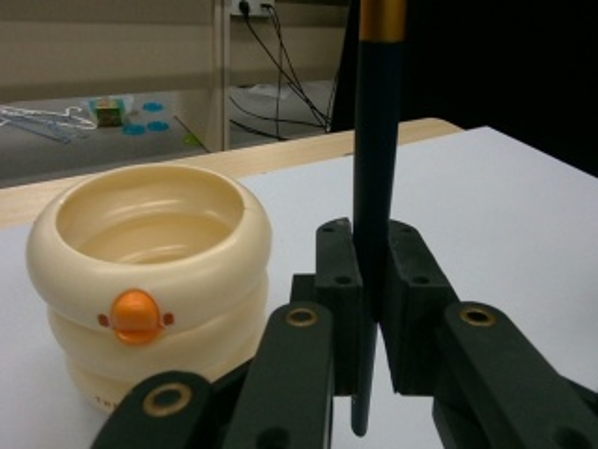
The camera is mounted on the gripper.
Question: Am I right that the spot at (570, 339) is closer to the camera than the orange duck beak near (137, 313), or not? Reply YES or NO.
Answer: NO

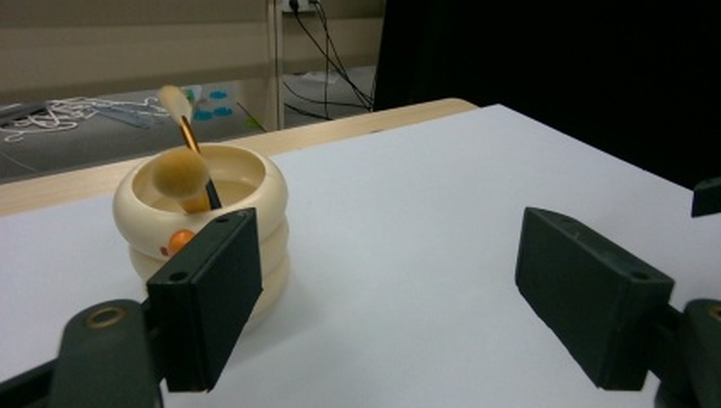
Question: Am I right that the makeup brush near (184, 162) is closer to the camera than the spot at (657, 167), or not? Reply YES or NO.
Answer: YES

